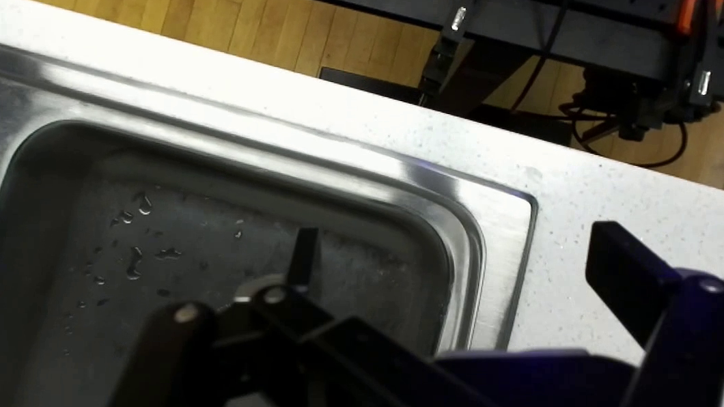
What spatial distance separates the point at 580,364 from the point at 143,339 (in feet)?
0.280

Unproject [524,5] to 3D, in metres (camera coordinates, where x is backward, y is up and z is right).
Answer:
(-0.463, 0.184, 0.151)

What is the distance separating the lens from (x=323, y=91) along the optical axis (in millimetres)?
395

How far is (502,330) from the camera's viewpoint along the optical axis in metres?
0.386

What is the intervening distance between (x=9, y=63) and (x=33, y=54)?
18 millimetres

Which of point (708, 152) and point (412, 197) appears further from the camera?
point (708, 152)

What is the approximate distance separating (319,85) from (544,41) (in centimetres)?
22.2

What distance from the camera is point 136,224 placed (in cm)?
48.1

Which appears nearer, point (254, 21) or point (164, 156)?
point (164, 156)

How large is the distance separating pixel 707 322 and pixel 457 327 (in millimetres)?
297

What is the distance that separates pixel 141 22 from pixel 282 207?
1160 mm

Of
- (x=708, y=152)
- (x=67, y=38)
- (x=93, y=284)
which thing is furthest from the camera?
(x=708, y=152)

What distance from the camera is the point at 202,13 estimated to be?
54.26 inches

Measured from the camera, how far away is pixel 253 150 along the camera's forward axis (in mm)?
385

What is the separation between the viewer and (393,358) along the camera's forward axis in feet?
0.289

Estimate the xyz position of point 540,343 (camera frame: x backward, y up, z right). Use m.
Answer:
(-0.389, -0.108, 0.137)

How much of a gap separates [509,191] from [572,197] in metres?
0.050

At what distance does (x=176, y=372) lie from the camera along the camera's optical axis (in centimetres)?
9.1

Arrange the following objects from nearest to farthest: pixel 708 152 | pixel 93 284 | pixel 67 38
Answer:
pixel 67 38
pixel 93 284
pixel 708 152

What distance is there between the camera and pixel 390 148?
1.294ft

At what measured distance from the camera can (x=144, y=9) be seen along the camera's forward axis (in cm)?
137.7

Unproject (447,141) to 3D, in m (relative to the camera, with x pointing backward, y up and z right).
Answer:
(-0.396, 0.049, 0.068)

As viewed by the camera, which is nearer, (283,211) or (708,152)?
(283,211)
